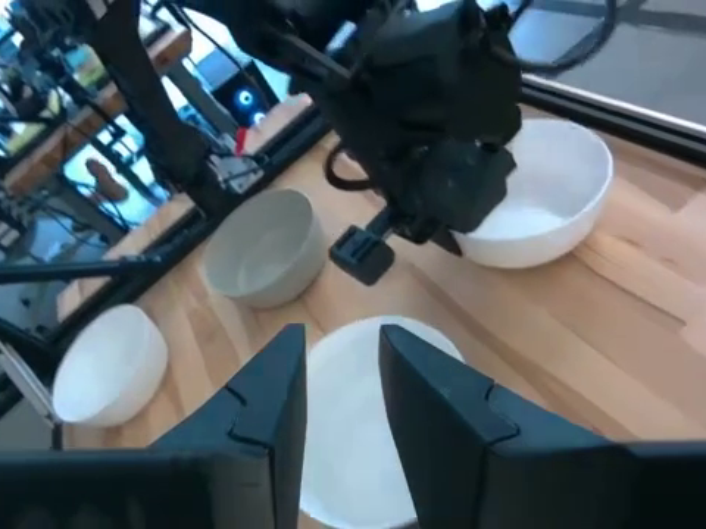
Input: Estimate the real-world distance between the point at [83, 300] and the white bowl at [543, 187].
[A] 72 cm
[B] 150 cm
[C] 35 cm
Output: [A] 72 cm
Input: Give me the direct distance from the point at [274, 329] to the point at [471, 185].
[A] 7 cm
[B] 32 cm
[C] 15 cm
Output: [B] 32 cm
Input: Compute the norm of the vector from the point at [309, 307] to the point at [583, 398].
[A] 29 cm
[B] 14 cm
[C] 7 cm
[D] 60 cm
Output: [A] 29 cm
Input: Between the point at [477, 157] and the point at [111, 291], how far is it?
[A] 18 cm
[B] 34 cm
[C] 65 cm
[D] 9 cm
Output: [C] 65 cm
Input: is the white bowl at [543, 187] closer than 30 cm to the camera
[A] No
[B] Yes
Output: [A] No
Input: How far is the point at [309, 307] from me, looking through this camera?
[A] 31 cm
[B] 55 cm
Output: [B] 55 cm
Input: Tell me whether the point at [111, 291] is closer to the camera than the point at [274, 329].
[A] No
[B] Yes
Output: [A] No
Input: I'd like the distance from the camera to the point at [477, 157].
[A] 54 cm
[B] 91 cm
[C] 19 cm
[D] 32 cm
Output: [D] 32 cm
